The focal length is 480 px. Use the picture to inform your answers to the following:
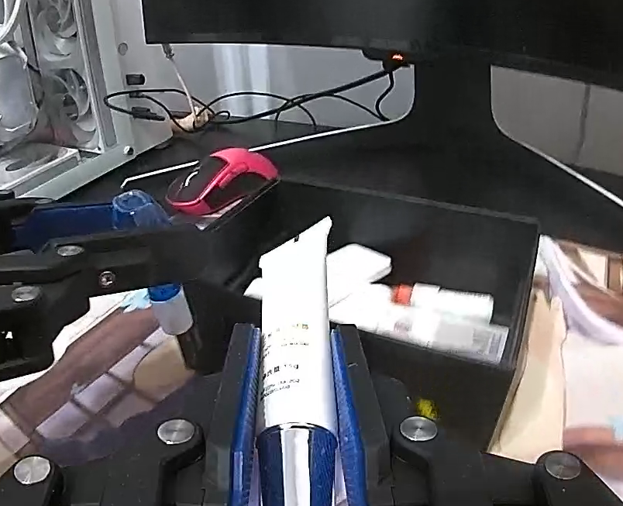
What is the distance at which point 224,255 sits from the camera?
0.901 feet

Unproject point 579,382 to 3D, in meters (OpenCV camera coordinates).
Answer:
(0.152, 0.075, 0.233)

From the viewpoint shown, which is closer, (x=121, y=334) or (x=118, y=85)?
(x=121, y=334)

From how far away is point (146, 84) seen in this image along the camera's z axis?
1.749ft

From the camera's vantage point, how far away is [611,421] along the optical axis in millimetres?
206

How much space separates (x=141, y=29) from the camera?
50.5 cm

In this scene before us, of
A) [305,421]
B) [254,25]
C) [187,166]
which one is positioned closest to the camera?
[305,421]

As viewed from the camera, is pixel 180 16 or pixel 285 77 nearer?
pixel 180 16

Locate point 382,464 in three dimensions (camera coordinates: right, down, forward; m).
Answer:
(0.012, 0.036, 0.075)

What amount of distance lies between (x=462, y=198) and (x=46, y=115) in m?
0.547

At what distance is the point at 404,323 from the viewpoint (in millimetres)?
241

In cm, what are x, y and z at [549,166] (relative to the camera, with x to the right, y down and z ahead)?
(24.0, -8.4, 43.0)

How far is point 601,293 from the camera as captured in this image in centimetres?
29.2

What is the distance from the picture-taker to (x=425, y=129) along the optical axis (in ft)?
1.722

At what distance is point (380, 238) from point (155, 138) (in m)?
0.408

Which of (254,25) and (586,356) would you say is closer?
(586,356)

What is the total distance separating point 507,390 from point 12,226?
19.2 centimetres

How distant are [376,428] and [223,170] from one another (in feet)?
1.221

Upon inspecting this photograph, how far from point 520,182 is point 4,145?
62.2 centimetres

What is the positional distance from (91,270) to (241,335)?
4.6cm

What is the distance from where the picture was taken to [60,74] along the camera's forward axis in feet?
1.691

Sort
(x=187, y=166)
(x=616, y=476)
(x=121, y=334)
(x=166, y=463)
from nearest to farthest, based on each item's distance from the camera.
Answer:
(x=166, y=463) → (x=616, y=476) → (x=121, y=334) → (x=187, y=166)

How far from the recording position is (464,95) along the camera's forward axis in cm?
48.7
